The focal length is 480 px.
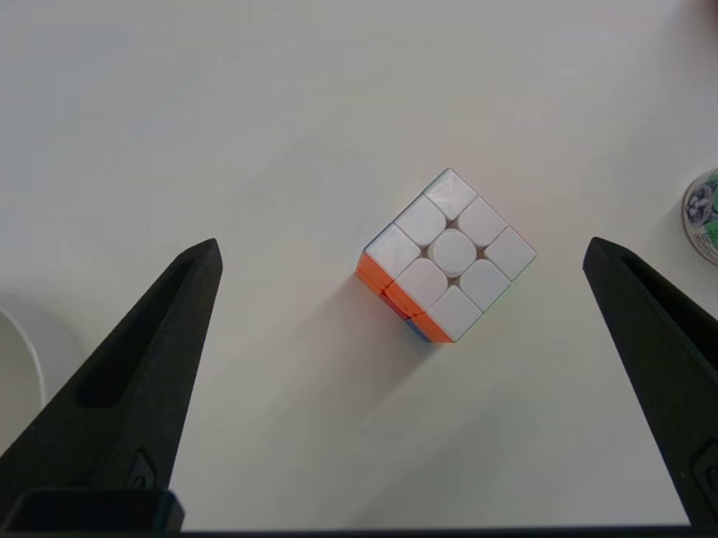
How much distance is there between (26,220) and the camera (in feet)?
0.848

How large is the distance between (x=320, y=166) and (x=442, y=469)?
17.5 centimetres

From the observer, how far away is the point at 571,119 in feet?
0.927

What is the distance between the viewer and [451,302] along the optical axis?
203 millimetres

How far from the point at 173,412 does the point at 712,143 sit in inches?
13.04

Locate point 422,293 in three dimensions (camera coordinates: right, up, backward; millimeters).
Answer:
(27, -10, -203)

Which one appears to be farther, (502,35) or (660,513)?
(502,35)

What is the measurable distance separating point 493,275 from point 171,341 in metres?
0.150

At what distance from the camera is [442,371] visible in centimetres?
25.3

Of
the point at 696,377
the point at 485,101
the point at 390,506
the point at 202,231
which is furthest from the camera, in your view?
the point at 485,101

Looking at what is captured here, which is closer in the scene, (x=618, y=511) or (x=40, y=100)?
(x=618, y=511)

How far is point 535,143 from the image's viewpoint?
0.915ft

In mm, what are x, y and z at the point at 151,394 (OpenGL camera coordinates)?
(-34, -21, -80)

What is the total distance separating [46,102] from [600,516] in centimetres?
37.2

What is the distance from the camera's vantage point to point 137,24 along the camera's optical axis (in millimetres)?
282

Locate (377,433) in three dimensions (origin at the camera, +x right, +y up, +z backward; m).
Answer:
(0.010, -0.084, -0.247)

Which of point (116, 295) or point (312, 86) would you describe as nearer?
point (116, 295)

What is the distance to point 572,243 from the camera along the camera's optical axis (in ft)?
0.882

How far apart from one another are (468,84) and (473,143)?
0.122 feet

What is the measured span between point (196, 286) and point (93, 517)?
52 millimetres

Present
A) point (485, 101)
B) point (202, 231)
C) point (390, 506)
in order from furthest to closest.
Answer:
point (485, 101) → point (202, 231) → point (390, 506)

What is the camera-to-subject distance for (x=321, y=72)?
281 mm

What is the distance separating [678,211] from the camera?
0.275m
